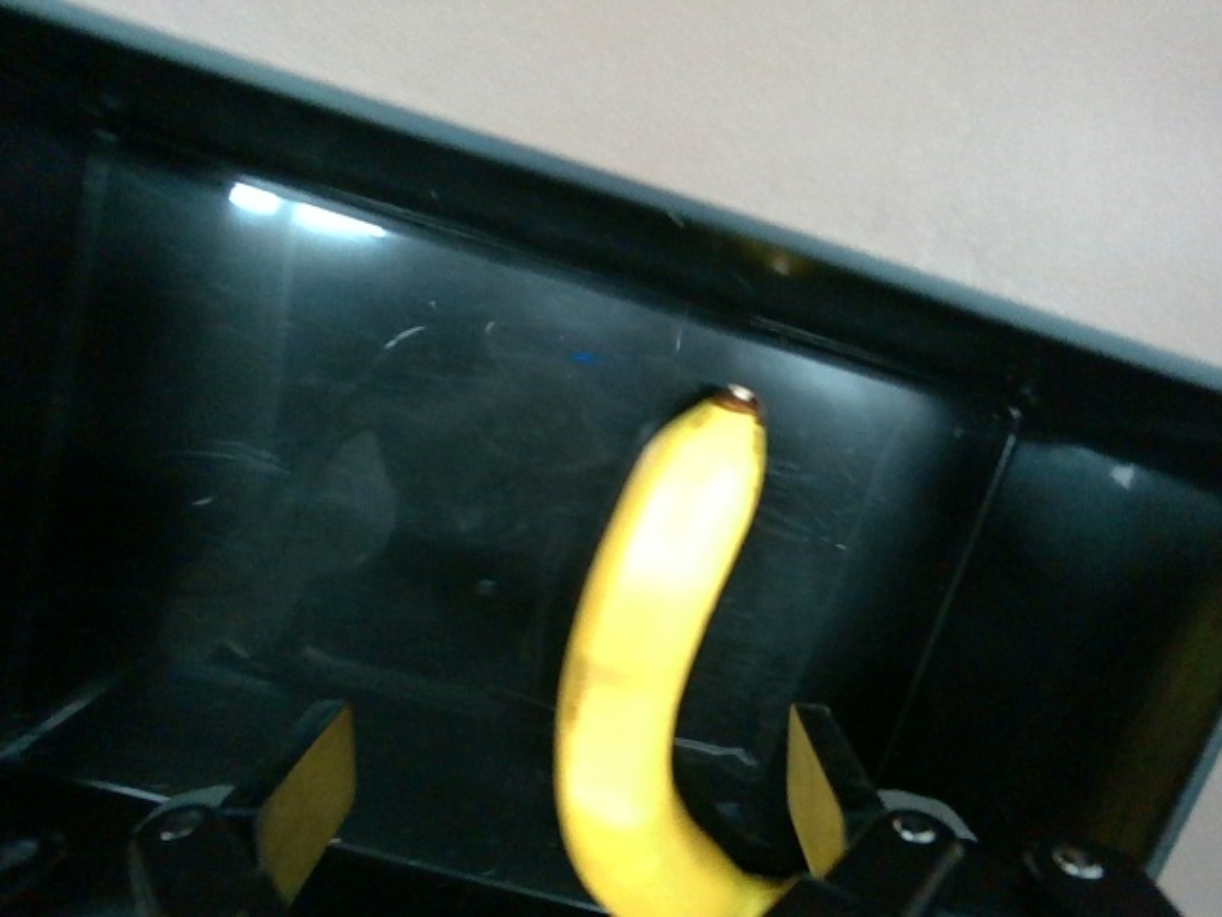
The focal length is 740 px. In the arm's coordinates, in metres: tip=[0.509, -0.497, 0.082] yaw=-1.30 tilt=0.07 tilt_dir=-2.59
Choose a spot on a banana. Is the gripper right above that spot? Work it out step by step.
Banana: at (642, 858)
Spot straight below the gripper: (577, 660)
Gap right in the image ≈ 0.018 m
Gap up in the image ≈ -0.065 m
Image right, in the arm's axes = (cos(yaw), sin(yaw)) = (cos(-1.30), sin(-1.30)) = (0.267, -0.964)
Image up, in the arm's axes = (-sin(yaw), cos(yaw)) = (0.964, 0.267)
Move = gap right * image right + gap up * image up = 0.018 * (0.267, -0.964) + (-0.065) * (0.964, 0.267) = (-0.058, -0.035) m
Goal = tip + move = (0.509, -0.497) + (-0.058, -0.035) = (0.451, -0.532) m
Length of the move = sqrt((-0.058)^2 + (-0.035)^2) = 0.068 m
Lined up (within 0.02 m)? 0.068 >= 0.02, so no
